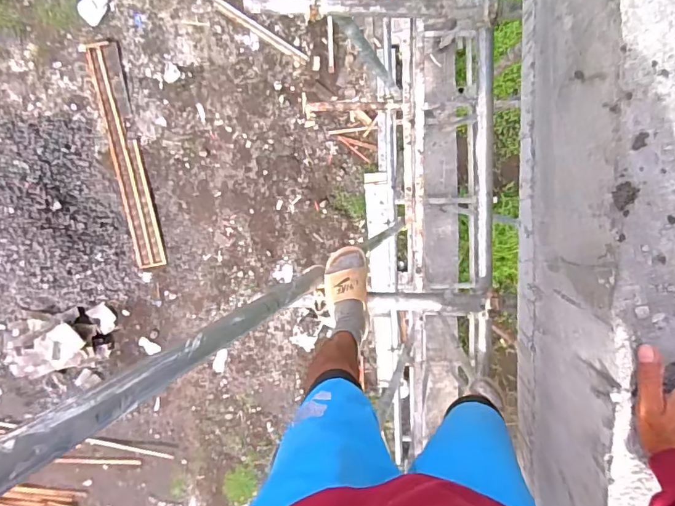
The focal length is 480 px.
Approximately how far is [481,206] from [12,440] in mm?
1106

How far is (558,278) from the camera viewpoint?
649 mm

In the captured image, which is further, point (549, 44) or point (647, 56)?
point (549, 44)

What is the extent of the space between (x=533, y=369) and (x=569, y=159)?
0.389 m

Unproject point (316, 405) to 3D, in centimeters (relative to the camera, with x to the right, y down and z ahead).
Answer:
(-3.0, 22.5, 73.4)

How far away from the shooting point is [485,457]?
79.1cm

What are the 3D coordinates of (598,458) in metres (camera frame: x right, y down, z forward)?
(0.301, 0.236, 0.550)

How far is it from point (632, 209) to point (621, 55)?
0.158m

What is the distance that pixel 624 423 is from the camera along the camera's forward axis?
1.695 feet

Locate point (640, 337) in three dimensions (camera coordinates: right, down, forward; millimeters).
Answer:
(323, 89, 500)

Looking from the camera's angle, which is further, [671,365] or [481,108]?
[481,108]

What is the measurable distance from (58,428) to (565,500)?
62.5 cm

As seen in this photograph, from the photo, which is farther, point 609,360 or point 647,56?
point 609,360

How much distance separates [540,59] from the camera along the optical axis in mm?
689

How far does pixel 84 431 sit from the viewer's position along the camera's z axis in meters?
0.527

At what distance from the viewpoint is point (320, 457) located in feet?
2.098

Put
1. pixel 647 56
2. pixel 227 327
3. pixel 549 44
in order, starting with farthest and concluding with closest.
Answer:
1. pixel 227 327
2. pixel 549 44
3. pixel 647 56

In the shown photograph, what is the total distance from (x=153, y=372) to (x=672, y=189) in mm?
636

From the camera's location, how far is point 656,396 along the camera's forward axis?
0.480m

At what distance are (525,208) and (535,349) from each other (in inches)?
9.29

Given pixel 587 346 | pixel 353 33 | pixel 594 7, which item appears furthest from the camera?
pixel 353 33

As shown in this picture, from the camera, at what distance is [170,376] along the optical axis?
658 millimetres

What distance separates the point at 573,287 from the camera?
597 millimetres
